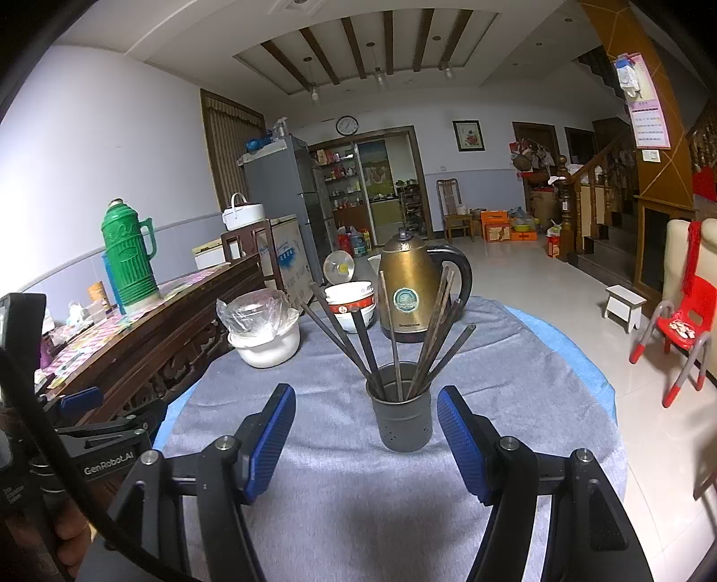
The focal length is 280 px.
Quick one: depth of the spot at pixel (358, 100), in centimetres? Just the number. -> 354.6
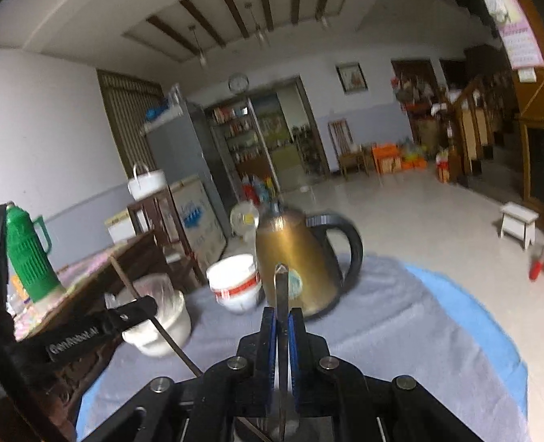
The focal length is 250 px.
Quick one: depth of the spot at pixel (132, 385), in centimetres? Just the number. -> 39.5
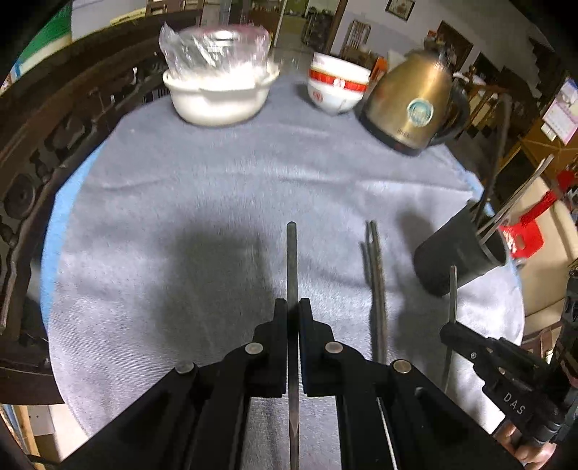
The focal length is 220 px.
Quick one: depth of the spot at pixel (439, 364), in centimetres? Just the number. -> 18.7
